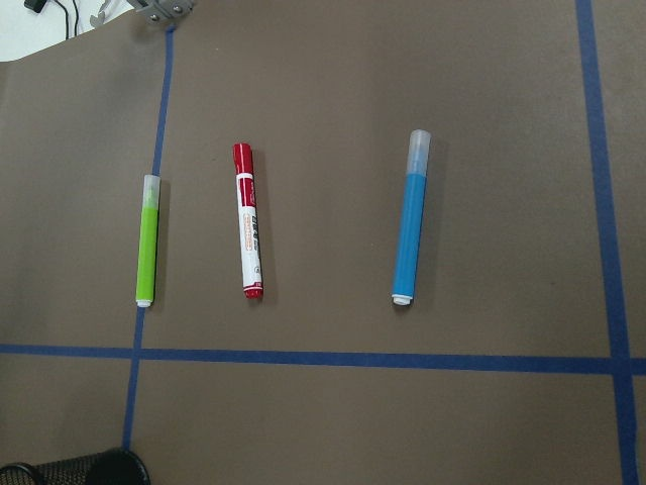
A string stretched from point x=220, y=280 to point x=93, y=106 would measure 304 millimeters.
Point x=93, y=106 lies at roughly 559 millimeters from the camera.
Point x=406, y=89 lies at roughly 384 millimeters from the camera.
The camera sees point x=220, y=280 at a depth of 419 millimeters.
